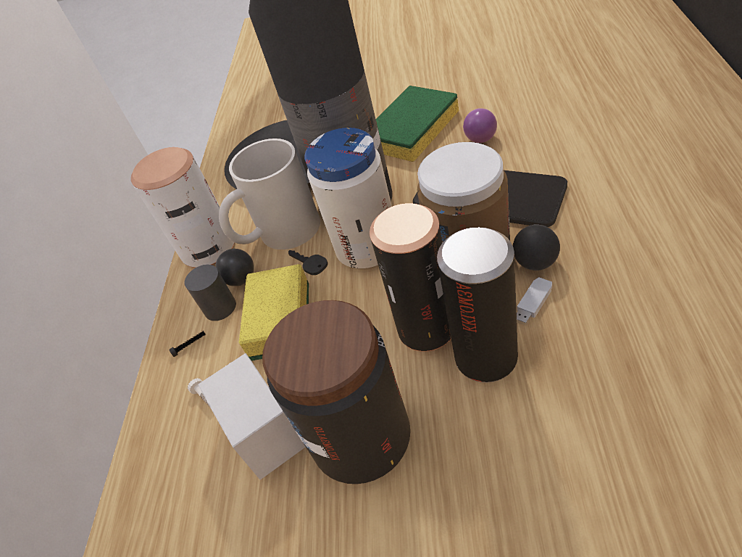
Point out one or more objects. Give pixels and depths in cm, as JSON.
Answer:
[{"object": "bolt", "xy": [185, 344], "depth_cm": 57.4}]

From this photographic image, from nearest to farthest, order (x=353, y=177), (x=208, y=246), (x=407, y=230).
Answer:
(x=407, y=230)
(x=353, y=177)
(x=208, y=246)

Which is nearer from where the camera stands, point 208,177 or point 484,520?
point 484,520

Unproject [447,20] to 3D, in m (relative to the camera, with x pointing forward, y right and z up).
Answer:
(0.929, 0.122, 0.412)

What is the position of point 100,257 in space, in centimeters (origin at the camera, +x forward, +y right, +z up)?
(110.2, -51.3, 3.9)

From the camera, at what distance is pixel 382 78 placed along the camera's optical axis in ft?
2.788

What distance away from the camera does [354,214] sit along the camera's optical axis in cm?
53.9

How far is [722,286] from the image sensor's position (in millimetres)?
499

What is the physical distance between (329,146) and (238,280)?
0.172 meters

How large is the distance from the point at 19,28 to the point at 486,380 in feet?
3.225

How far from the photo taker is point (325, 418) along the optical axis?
36.8cm

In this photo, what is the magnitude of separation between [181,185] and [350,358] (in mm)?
308

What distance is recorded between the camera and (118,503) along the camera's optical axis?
480 mm

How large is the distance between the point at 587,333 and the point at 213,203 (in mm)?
395

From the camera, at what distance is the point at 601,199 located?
0.597 meters

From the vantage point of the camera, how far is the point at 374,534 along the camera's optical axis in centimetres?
42.1

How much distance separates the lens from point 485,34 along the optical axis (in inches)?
34.41

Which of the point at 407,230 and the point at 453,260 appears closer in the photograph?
the point at 453,260
